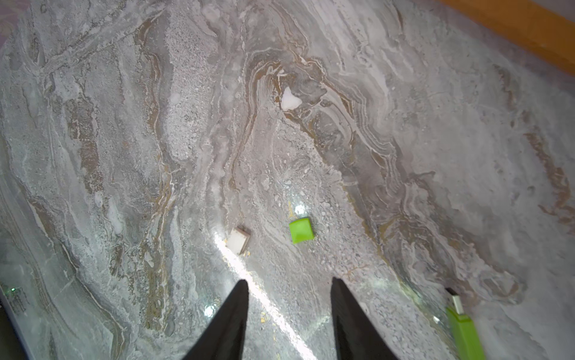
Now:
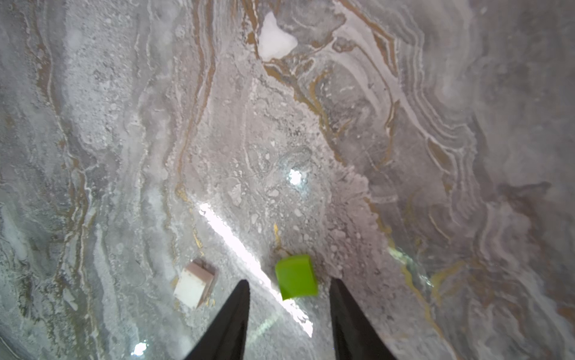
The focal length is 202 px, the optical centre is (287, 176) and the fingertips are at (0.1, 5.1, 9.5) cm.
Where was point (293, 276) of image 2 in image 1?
[299, 232]
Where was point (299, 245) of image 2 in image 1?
[303, 213]
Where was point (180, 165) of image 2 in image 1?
[232, 167]
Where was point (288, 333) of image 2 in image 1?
[296, 270]
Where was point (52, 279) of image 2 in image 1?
[138, 245]
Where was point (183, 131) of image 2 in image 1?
[236, 148]
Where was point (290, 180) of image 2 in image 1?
[298, 174]
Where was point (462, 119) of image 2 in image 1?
[388, 140]
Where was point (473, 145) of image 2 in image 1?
[394, 153]
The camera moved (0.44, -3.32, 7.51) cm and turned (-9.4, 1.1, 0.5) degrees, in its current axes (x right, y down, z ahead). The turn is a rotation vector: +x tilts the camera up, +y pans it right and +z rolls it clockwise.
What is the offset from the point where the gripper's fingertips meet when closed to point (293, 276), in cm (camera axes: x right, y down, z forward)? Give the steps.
Match in image 1: (299, 232)
Lens distortion: small
With the camera's turn undone = (299, 232) rotated by (9.4, -1.1, -0.5) degrees = (295, 197)
Shift in y = 197 − 276 = -79 px
Pixels from centre = 197 − 176 = 21 px
Depth = (focal length × move down − pixels from centre × move ahead) / shift = (202 × (-3.32) − 21 × 7.51) / (-79) = (-670.64 − 157.71) / (-79) = -828.35 / (-79) = 10.5 cm
Right of the camera ≈ 0.3 cm
Down from the camera ≈ 4.8 cm
From the fingertips = (right, down, depth) − fingertips = (0.3, 4.8, 10.5) − (0.1, 5.1, 9.5) = (0.2, -0.3, 1.0) cm
Between the fingers? maybe
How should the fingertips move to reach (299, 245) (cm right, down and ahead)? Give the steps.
Match in image 1: (303, 213)
Lens distortion: small
With the camera's turn undone = (303, 213) rotated by (9.4, -1.1, -0.5) degrees = (299, 179)
Shift in y = 179 − 245 = -66 px
Pixels from centre = 179 − 176 = 3 px
Depth = (focal length × move down − pixels from centre × move ahead) / shift = (202 × (-3.32) − 3 × 7.51) / (-66) = (-670.64 − 22.53) / (-66) = -693.17 / (-66) = 10.5 cm
Right of the camera ≈ 0.6 cm
Down from the camera ≈ 3.4 cm
From the fingertips = (right, down, depth) − fingertips = (0.6, 3.4, 10.5) − (0.1, 5.1, 9.5) = (0.5, -1.7, 1.0) cm
Between the fingers? no
